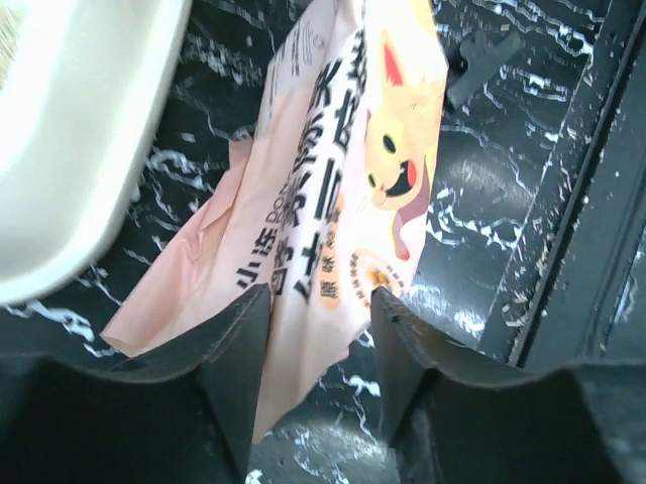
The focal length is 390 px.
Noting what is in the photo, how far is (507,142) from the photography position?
0.357 meters

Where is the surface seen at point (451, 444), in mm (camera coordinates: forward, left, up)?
(62, -20, -32)

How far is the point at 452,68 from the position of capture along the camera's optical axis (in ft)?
1.180

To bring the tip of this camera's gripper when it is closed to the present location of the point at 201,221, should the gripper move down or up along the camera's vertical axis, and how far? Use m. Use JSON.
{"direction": "up", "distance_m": 0.032}

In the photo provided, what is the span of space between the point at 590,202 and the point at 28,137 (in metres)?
0.419

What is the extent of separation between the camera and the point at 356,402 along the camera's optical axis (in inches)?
12.10

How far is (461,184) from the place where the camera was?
1.134ft

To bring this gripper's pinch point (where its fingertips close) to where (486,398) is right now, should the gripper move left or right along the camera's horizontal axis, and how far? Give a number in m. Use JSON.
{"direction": "right", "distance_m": 0.022}

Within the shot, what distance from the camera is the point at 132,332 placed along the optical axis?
0.637 feet

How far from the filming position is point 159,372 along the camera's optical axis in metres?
0.069

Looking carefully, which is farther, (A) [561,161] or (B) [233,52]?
(A) [561,161]

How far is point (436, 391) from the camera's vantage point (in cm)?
6.9

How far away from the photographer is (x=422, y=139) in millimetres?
250

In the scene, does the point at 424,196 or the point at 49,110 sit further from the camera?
the point at 424,196

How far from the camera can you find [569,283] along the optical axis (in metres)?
0.344

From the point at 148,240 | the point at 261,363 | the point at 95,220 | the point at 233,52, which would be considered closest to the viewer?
the point at 261,363

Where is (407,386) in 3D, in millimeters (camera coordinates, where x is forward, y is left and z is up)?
(93, -20, -33)

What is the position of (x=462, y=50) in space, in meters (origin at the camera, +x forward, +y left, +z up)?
(0.344, -0.122, 0.172)

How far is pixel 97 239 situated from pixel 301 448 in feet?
0.680

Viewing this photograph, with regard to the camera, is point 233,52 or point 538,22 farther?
point 538,22

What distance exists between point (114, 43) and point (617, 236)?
41.9 cm

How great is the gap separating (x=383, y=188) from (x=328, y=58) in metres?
0.079

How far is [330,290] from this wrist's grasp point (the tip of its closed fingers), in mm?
18

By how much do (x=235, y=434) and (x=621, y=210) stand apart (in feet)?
1.316

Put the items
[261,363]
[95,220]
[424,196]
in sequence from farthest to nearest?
[424,196] → [95,220] → [261,363]

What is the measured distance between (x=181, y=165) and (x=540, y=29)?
14.32 inches

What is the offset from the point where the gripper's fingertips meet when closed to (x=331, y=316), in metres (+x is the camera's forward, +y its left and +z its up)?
(0.013, -0.005, -0.010)
